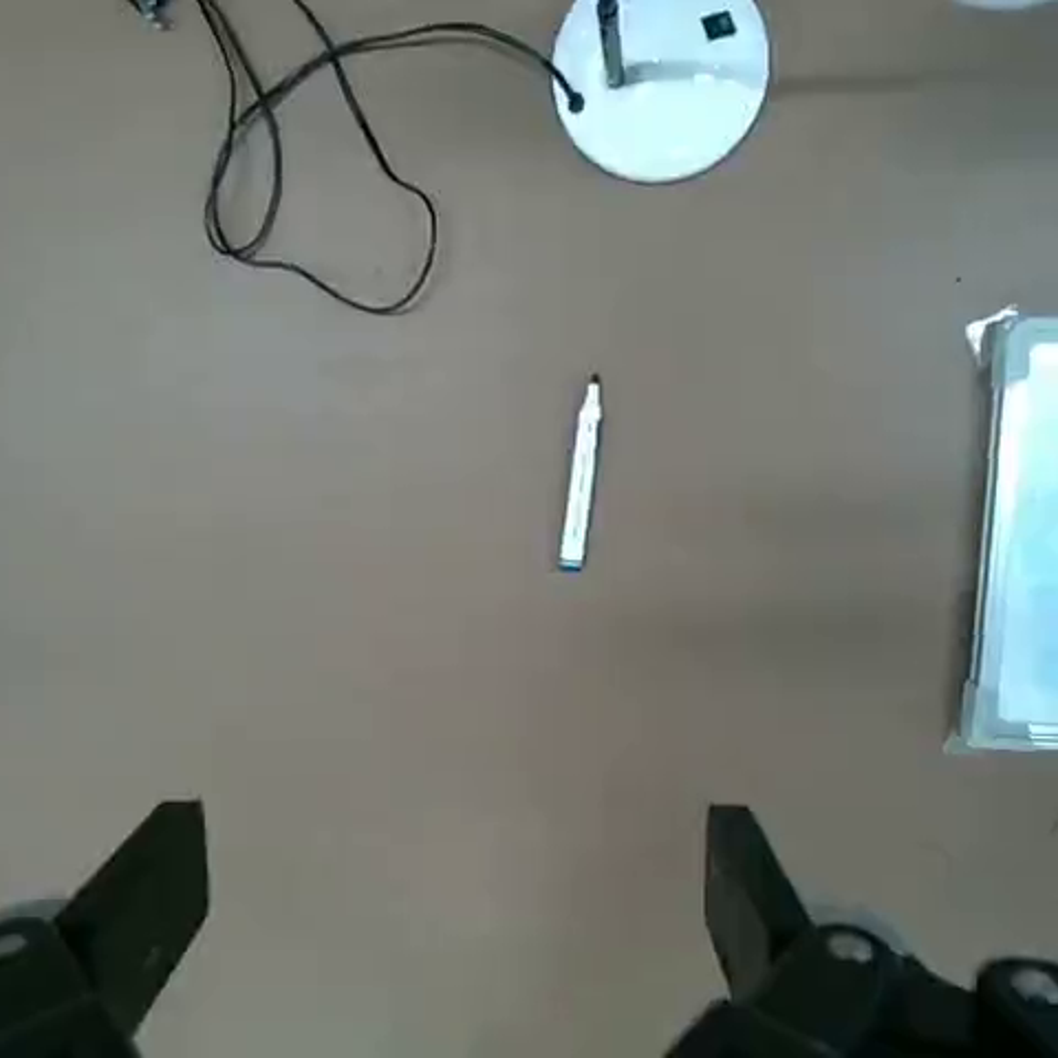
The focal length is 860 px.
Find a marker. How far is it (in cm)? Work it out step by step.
Pixel: (580, 472)
Endpoints: (569, 570), (596, 376)
Apparent span = sqrt((596 - 569)**2 + (570 - 376)**2) = 196 px
True span ~ 13.6 cm
Distance = focal length * true span / apparent span = 860 * 13.6 / 196 = 59.7 cm
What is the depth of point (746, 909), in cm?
11.1
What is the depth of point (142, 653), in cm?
64.8
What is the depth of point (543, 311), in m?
0.590
